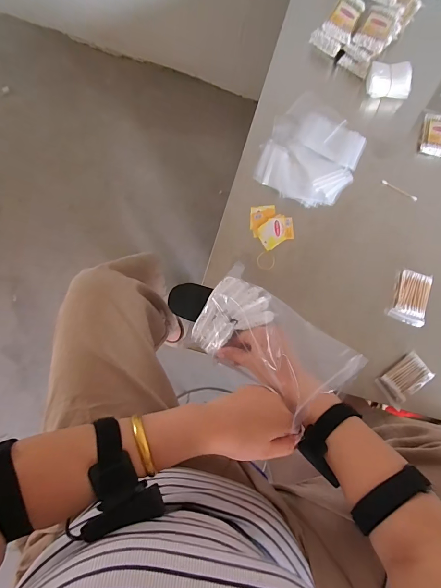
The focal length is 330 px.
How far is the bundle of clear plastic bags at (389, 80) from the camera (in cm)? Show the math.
Endpoints: (365, 80), (411, 80)
Actual size ≈ 8.5 cm
Apparent size = 411 - 365 = 46 px
Distance = focal length · actual size / apparent size = 330 · 8.5 / 46 = 61.0 cm
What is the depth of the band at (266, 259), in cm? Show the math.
Endpoints: (265, 251), (265, 270)
Actual size ≈ 3.5 cm
Apparent size = 270 - 251 = 19 px
Distance = focal length · actual size / apparent size = 330 · 3.5 / 19 = 60.8 cm
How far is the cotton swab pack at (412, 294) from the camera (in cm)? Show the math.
Endpoints: (418, 273), (404, 323)
Actual size ≈ 9.3 cm
Apparent size = √((418 - 404)² + (323 - 273)²) = 52 px
Distance = focal length · actual size / apparent size = 330 · 9.3 / 52 = 59.0 cm
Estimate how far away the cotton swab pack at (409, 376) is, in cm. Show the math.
Endpoints: (386, 396), (424, 362)
Actual size ≈ 8.8 cm
Apparent size = √((424 - 386)² + (396 - 362)²) = 51 px
Distance = focal length · actual size / apparent size = 330 · 8.8 / 51 = 56.9 cm
